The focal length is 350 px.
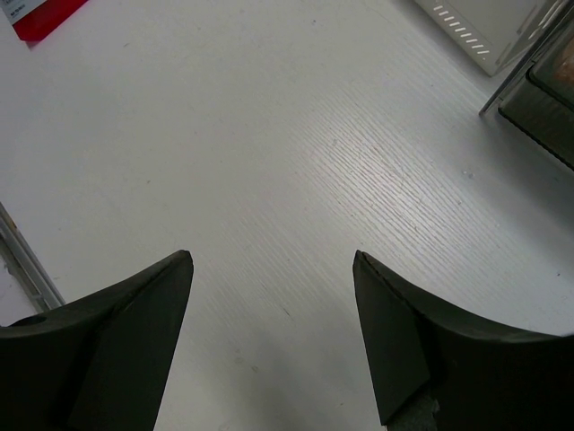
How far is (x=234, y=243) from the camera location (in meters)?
0.30

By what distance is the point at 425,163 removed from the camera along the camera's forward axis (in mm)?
275

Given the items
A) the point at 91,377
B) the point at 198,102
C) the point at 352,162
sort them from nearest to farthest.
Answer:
1. the point at 91,377
2. the point at 352,162
3. the point at 198,102

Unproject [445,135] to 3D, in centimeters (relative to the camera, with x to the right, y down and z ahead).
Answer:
(12.4, -6.7, 27.4)

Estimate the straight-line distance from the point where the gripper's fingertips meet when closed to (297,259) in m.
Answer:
0.14

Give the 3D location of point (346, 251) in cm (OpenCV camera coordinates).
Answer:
(4.7, 2.5, 27.9)

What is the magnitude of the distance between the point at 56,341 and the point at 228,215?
242 millimetres

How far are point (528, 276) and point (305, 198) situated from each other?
17.4cm

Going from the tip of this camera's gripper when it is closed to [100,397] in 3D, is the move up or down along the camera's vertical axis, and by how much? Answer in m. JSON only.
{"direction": "down", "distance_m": 0.023}

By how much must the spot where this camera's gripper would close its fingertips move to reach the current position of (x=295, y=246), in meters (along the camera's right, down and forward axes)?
(0.013, 0.004, 0.138)

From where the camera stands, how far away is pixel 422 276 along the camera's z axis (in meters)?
0.27

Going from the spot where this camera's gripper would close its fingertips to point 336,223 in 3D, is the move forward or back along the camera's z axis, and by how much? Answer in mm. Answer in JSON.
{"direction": "forward", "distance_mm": 134}

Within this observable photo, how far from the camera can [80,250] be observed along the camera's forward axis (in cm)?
32.9

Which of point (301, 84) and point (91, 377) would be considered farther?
point (301, 84)

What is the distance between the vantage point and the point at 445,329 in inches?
2.81

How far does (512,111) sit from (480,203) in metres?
0.07

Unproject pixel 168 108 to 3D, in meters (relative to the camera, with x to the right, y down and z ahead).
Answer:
(-0.112, -0.106, 0.329)

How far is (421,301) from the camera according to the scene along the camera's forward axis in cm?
9.3

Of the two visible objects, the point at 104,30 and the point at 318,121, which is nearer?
the point at 318,121

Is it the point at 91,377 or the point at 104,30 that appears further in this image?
the point at 104,30

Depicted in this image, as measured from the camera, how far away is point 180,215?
0.31 meters

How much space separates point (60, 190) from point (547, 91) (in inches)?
15.95

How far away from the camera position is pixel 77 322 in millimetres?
74

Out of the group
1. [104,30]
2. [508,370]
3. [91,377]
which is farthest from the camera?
[104,30]

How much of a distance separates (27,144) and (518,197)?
0.45 metres

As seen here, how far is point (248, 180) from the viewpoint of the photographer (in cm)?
30.3

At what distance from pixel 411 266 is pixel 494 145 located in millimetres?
112
